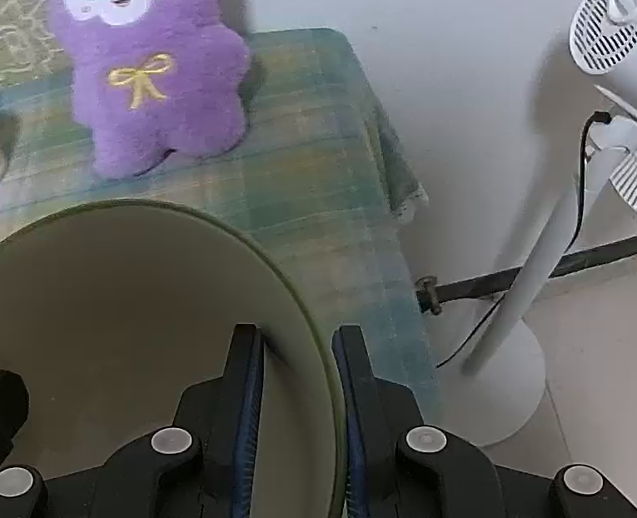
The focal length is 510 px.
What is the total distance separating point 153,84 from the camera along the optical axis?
0.319 metres

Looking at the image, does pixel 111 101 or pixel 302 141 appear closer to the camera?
pixel 111 101

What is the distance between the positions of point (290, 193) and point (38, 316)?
225 millimetres

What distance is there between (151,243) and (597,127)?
441 millimetres

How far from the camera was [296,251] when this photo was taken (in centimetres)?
32.1

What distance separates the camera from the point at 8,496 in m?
0.064

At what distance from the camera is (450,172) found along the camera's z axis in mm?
688

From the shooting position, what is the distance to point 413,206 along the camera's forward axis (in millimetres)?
603

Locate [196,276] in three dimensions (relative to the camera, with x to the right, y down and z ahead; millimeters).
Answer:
(-32, 5, 131)

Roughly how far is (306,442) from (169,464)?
3.7cm

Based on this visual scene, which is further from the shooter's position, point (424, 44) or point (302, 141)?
point (424, 44)

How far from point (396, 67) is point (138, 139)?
304 mm

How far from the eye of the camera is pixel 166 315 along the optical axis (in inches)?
5.61

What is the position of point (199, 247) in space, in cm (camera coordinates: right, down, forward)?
(-3.0, -0.3, 12.6)

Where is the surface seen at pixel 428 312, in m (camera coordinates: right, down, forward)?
(0.222, 0.110, 1.023)

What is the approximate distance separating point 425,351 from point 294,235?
0.111 meters

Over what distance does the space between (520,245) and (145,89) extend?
0.773 m

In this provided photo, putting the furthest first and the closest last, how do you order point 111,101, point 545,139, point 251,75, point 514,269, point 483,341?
1. point 514,269
2. point 483,341
3. point 545,139
4. point 251,75
5. point 111,101

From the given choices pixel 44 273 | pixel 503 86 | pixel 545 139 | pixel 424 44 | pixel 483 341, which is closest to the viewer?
pixel 44 273

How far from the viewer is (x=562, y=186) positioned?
2.519ft

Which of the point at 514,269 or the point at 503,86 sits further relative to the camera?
the point at 514,269

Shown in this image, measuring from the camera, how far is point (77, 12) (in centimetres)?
30.3

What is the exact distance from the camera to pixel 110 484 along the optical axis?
0.069 m
